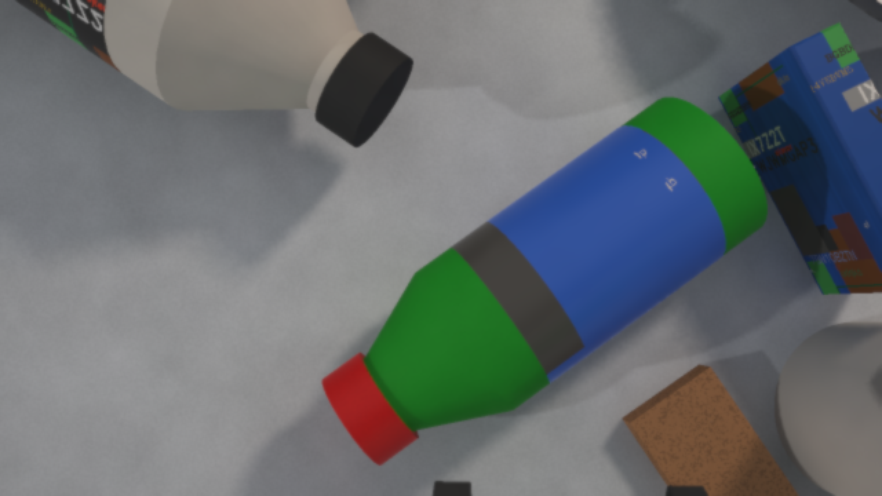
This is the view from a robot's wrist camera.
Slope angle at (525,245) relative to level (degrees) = 30
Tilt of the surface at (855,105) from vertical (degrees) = 90
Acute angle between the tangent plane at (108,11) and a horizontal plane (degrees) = 45
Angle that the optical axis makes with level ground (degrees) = 85
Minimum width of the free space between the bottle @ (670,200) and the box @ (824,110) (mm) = 22
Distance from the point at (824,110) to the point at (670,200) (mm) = 50
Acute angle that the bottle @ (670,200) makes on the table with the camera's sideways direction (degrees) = 36
